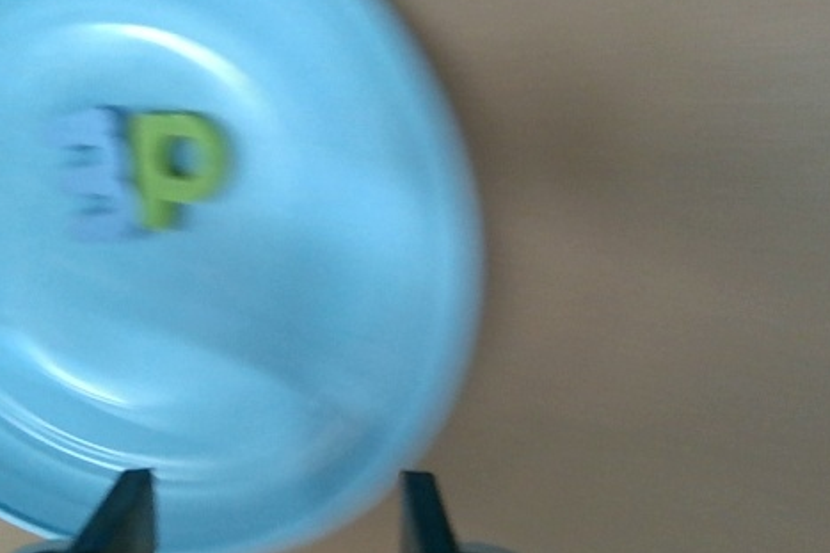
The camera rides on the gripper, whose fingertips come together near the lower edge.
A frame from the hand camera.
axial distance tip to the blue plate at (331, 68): 0.010 m
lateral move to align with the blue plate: 0.013 m right
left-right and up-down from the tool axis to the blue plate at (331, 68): 0.013 m right and 0.110 m up
